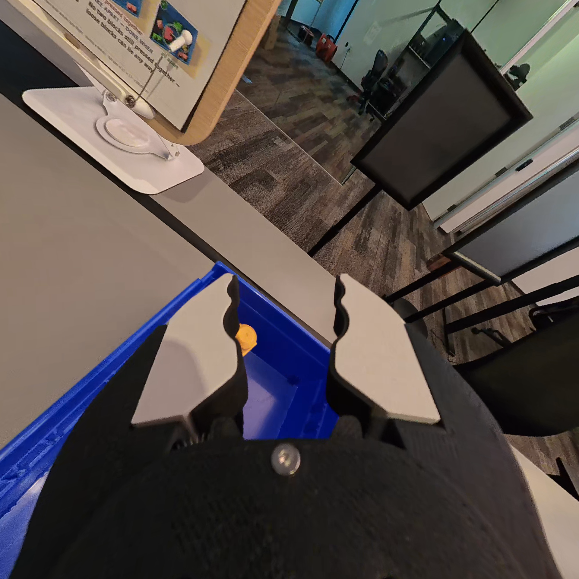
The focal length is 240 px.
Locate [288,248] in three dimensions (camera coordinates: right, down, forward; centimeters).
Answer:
(-0.3, -8.6, 50.9)

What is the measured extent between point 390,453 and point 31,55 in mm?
704

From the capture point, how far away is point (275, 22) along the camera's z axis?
136.44 inches

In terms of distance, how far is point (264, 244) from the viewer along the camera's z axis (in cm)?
47.9

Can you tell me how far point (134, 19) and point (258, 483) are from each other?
0.409m

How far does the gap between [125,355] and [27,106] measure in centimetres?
43.7

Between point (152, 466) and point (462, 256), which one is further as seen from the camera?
point (462, 256)

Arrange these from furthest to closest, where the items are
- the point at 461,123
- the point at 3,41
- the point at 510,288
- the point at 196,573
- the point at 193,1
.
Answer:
the point at 510,288
the point at 461,123
the point at 3,41
the point at 193,1
the point at 196,573

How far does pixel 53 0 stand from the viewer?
0.839 ft

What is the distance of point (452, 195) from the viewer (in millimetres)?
3474

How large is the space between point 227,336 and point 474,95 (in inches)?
29.62

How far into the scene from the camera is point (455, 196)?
11.315 feet

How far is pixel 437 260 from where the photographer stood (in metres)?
2.632

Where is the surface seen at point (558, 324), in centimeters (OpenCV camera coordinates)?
(80.9, 10.7, 73.0)

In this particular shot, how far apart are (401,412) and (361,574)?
0.110 feet

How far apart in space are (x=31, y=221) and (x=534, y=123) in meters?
4.412

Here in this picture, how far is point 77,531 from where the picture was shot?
4.4cm

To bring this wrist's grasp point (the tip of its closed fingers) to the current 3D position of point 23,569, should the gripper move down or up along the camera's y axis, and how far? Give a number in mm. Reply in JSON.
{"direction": "down", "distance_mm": 53}

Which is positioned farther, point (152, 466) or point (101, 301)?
point (101, 301)

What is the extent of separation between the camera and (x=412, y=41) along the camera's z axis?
14.926ft

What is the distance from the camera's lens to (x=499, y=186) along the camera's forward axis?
10.051ft

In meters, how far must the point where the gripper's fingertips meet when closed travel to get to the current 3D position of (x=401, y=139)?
0.667

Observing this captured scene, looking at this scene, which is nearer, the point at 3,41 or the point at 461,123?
the point at 3,41

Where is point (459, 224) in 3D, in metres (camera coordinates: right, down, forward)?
(2.455, -0.943, 3.510)

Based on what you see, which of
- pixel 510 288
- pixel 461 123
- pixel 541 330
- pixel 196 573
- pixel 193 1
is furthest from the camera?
pixel 510 288

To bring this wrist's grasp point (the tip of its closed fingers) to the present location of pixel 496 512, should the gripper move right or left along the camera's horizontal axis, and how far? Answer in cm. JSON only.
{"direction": "right", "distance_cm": 4.1}

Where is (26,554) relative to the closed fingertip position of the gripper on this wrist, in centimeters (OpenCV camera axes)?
(-4.3, 5.2, -10.4)
